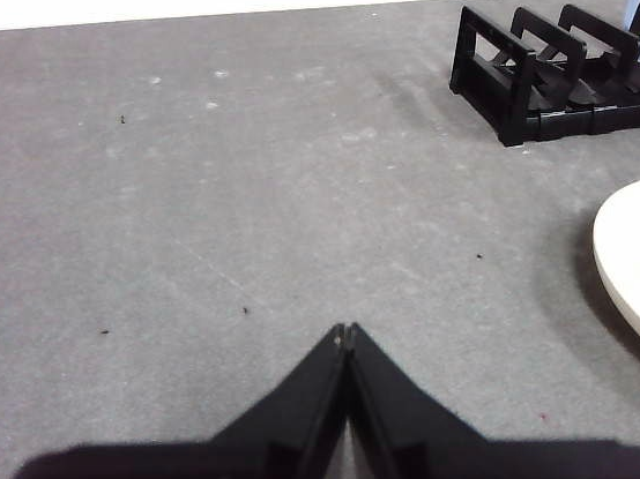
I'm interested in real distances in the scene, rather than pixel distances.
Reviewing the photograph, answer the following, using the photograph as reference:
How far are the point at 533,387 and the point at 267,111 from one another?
328 mm

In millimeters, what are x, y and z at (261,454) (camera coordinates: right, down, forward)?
(-6, 23, 56)

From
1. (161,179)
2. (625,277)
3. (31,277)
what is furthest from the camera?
(161,179)

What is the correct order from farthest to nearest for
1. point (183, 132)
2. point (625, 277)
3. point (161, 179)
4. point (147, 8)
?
1. point (147, 8)
2. point (183, 132)
3. point (161, 179)
4. point (625, 277)

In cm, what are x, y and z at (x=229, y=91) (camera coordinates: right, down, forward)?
(-8.6, -14.1, 50.5)

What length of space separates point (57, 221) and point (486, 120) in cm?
34.9

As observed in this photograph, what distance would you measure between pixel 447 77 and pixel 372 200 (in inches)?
9.07

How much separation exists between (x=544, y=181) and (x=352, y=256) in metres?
0.17

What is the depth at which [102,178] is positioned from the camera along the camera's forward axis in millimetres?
392

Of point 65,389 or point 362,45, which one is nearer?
point 65,389

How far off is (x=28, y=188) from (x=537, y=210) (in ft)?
1.17

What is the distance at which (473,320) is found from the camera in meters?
0.28

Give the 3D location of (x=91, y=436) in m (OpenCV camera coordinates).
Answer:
(-0.100, 0.087, 0.237)

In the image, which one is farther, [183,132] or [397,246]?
[183,132]

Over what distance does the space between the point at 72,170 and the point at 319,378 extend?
36.1 centimetres

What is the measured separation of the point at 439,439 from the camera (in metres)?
0.08

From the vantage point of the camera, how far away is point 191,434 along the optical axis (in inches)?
9.30

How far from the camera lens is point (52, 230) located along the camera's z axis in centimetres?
34.6

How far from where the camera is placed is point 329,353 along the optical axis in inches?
4.35

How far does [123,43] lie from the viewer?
60.1 centimetres

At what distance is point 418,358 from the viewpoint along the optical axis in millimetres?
266

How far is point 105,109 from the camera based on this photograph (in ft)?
1.56

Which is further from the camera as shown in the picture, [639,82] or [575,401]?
[639,82]
